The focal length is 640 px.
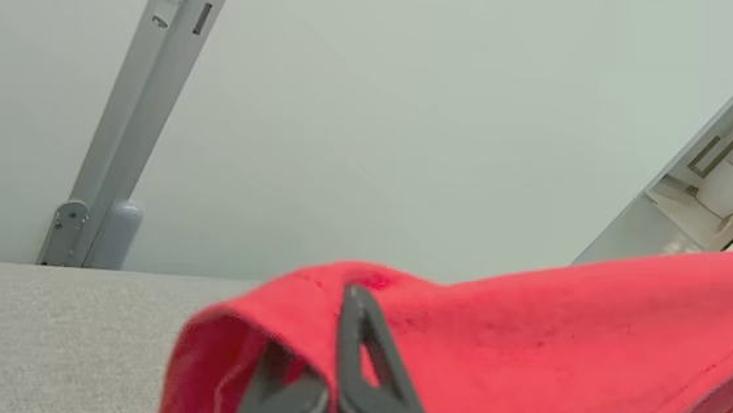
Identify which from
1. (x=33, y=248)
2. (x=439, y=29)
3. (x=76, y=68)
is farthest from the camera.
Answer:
(x=439, y=29)

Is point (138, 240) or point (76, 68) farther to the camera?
point (138, 240)

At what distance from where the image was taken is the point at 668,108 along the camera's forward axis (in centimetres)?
122.5

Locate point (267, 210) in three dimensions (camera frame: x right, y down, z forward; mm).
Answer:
(-139, 5, 886)

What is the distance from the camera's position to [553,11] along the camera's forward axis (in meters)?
0.917

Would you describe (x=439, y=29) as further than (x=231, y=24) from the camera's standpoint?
Yes

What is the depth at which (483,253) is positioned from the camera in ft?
4.079

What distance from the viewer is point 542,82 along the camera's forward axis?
1001 millimetres

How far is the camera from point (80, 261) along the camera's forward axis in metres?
0.757

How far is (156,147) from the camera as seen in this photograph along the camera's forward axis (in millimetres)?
734

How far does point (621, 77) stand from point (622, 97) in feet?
0.157

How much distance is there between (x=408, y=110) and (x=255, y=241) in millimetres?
282

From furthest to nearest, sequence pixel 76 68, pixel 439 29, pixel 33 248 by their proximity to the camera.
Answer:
pixel 439 29, pixel 33 248, pixel 76 68

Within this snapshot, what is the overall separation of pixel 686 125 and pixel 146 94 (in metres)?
1.022

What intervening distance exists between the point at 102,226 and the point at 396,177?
17.14 inches

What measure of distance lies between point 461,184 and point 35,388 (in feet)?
2.682

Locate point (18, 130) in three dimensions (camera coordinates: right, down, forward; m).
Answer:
(-0.354, -0.078, 0.624)

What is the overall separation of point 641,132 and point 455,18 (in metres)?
0.553

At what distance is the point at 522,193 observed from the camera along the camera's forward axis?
1170 millimetres

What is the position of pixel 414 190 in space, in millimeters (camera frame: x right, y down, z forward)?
(73, -23, 1022)

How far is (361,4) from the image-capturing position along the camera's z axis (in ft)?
2.474

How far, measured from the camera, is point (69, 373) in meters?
0.357

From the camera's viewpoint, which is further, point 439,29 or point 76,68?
point 439,29
